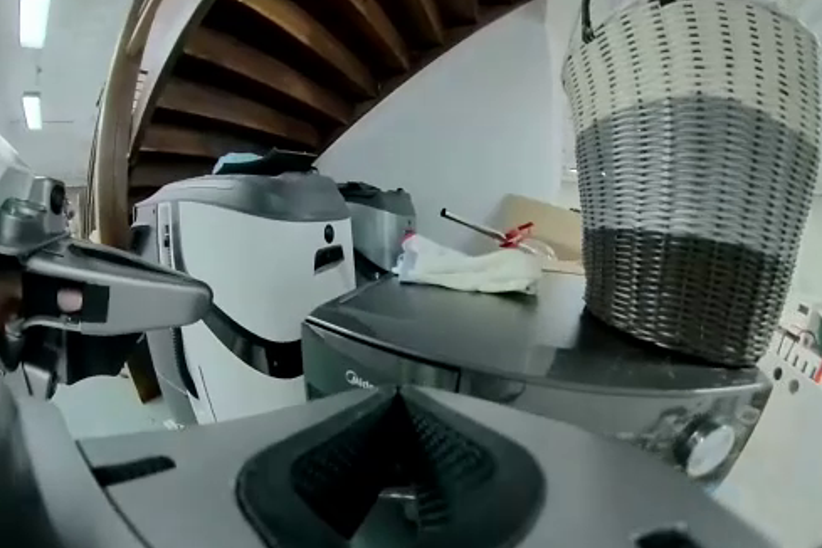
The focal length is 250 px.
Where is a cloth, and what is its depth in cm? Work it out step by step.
Position in the image: (427, 263)
Edges: (400, 257), (540, 277)
Size in the image = √((540 − 400)² + (277 − 257)²) = 141 px
Physical size ≈ 28.8 cm
Distance from the camera = focal length × physical size / size in the image = 250 × 28.8 / 141 = 51.1 cm
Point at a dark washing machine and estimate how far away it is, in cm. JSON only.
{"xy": [538, 355], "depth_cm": 22.9}
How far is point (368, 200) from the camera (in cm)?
118.2
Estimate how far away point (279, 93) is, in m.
1.123
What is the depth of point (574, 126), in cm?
34.3
